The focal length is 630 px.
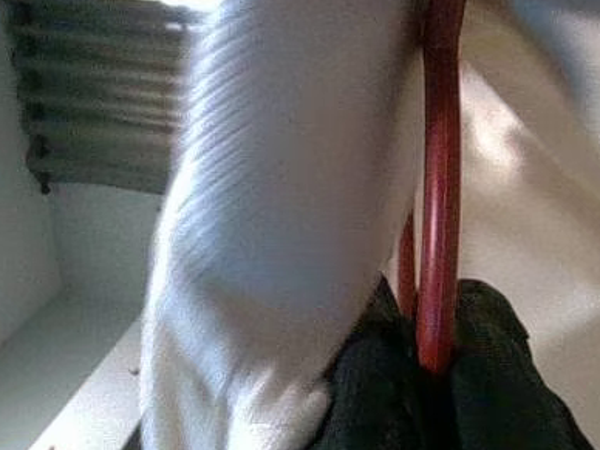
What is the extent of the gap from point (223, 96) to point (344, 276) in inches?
0.95

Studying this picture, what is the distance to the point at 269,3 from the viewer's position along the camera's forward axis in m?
0.07

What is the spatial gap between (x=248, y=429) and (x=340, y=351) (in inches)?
0.53

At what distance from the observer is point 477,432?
6.1 centimetres

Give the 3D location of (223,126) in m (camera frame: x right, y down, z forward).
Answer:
(-0.008, -0.010, 0.065)

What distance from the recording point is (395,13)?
0.07 metres

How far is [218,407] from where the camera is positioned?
0.07 meters

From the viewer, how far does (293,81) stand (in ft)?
0.22

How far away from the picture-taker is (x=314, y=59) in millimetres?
68

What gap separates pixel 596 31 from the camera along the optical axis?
75mm

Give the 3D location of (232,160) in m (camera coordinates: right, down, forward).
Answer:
(-0.007, -0.007, 0.066)

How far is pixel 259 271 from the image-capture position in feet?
0.23

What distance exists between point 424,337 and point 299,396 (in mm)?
16

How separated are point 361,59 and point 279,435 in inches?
1.67

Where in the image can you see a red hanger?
(443, 183)
